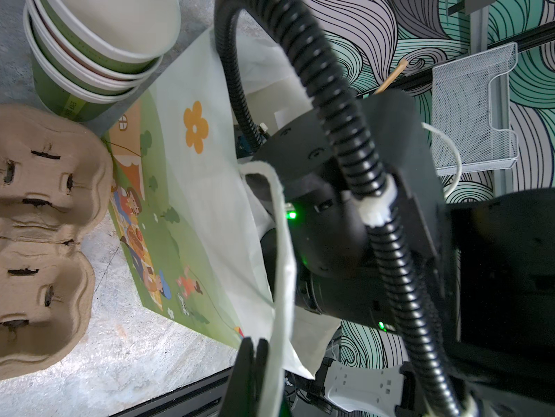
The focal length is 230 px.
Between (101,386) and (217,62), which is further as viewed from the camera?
(101,386)

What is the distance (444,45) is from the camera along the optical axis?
2.294 ft

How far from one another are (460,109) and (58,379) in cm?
93.3

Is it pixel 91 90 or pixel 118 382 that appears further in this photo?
pixel 118 382

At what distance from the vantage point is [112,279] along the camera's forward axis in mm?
283

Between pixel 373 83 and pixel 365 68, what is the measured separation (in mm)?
81

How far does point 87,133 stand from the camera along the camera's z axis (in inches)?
8.29

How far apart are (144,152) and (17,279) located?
18.2 centimetres

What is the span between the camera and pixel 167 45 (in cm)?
16.9

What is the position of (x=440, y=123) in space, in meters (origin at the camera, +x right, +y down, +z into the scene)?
(0.425, -0.210, 0.682)

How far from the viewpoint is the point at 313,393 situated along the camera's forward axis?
435mm

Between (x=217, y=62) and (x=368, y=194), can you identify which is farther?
(x=217, y=62)

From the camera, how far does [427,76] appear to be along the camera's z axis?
30.56 inches

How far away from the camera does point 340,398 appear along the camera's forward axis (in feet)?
1.234

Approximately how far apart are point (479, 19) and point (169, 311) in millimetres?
837

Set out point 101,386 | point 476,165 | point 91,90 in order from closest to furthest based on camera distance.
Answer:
point 91,90 < point 101,386 < point 476,165

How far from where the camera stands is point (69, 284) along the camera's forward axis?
21.3 centimetres

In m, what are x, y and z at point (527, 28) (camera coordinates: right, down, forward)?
(0.593, -0.403, 0.651)

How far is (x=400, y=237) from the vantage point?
69 millimetres

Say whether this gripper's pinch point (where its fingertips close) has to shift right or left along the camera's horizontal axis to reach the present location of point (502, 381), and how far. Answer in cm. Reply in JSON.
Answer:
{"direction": "right", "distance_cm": 9.2}

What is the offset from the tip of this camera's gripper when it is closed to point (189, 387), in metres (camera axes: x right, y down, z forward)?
(-0.133, 0.220, 0.268)

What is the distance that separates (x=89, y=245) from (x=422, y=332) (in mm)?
336

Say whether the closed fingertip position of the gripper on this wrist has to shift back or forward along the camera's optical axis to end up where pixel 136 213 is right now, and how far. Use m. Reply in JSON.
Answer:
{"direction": "forward", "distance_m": 0.123}

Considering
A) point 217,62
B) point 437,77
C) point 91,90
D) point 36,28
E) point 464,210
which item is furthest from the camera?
point 437,77

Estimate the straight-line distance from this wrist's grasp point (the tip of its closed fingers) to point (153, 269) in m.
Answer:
0.175

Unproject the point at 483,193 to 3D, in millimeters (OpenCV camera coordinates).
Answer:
(525, -36, 674)

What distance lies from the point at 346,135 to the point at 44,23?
21.5cm
